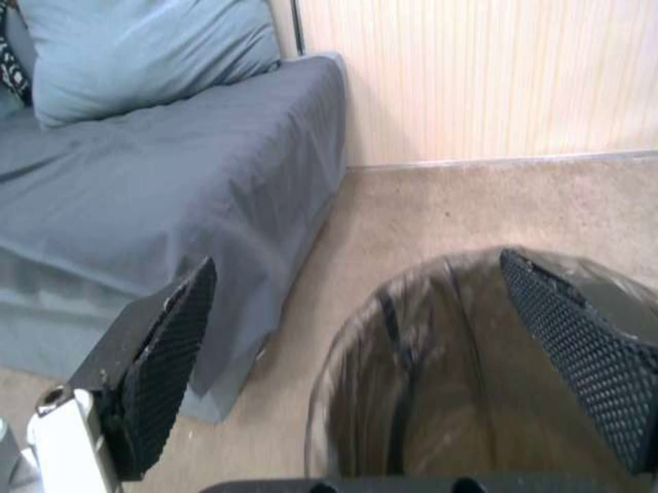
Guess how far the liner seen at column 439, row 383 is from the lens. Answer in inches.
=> 12.2 inches from the camera.
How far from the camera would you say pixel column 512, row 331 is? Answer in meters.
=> Its depth is about 0.285 meters.
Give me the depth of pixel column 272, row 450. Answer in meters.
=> I'd estimate 0.518 meters.
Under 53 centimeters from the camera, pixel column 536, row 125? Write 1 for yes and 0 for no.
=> 0
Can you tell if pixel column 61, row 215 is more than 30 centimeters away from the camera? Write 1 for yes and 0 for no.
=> 1
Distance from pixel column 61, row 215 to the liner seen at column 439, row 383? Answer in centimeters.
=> Approximately 51.4 centimeters.
